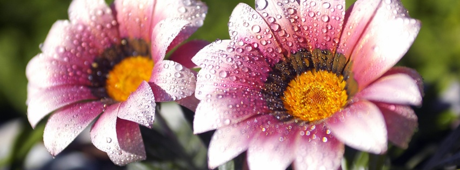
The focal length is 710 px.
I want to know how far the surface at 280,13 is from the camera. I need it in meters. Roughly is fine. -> 0.22 meters
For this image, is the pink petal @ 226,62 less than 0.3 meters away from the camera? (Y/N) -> Y
